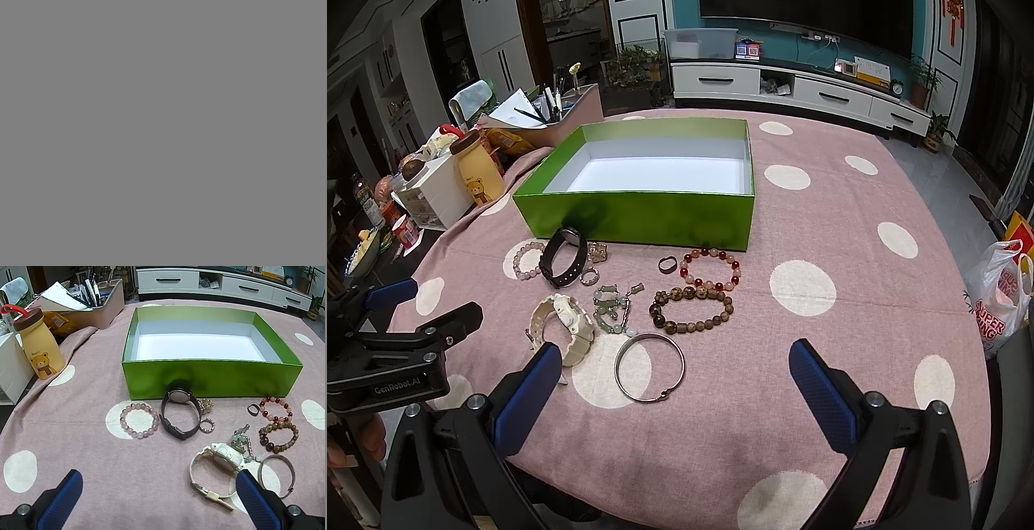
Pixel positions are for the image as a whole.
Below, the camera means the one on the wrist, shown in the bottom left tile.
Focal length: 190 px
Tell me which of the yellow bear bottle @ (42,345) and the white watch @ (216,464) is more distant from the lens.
I'd go with the yellow bear bottle.
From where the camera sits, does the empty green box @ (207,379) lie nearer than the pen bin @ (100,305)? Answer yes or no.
yes
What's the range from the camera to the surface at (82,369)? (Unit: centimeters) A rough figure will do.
Its depth is about 35 cm.
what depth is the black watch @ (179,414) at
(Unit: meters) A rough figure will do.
It's 0.27 m away.
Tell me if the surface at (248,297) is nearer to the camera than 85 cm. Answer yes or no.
no
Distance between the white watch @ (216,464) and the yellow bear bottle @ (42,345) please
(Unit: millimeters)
Around 357 mm.
